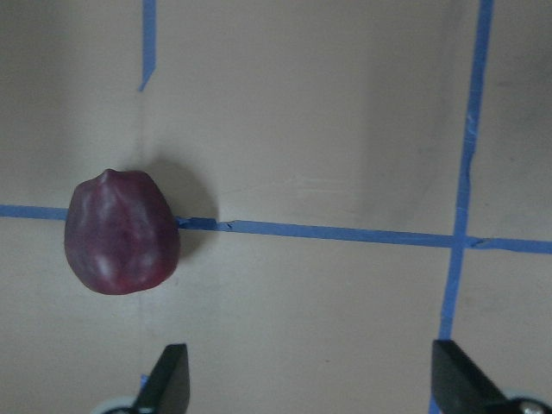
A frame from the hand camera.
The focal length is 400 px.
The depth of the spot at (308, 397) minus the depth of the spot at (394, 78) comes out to 48 millimetres.
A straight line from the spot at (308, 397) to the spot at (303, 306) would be 82 millimetres long.
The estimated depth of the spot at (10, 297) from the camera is 337 millimetres.
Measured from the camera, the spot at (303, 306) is 326 millimetres away.
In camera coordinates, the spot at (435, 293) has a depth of 319 millimetres.
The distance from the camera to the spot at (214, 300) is 328 millimetres.
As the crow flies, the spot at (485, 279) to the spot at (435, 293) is 39 millimetres.
